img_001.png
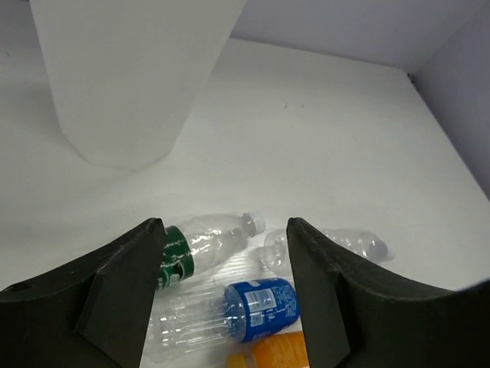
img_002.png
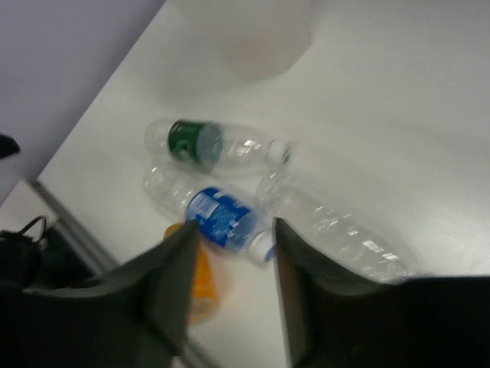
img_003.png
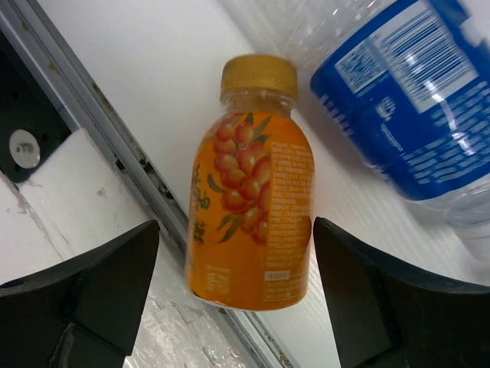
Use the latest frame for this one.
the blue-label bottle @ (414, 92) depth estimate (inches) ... 4.1
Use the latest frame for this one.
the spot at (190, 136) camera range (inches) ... 7.9
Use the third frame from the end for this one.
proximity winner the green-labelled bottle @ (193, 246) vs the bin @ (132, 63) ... bin
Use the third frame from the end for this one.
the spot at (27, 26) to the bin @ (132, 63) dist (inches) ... 14.8
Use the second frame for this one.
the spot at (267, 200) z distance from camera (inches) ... 16.0
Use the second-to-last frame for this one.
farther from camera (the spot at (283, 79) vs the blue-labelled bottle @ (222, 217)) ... spot at (283, 79)
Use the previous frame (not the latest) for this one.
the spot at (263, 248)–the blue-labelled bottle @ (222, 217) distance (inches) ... 2.4
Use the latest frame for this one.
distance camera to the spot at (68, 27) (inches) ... 8.4
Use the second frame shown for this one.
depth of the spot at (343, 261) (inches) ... 13.0
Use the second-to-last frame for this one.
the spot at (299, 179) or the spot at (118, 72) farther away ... spot at (118, 72)
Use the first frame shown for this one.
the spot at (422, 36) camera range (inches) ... 33.5
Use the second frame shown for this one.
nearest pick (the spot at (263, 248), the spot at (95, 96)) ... spot at (263, 248)
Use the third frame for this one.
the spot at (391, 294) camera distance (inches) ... 2.7
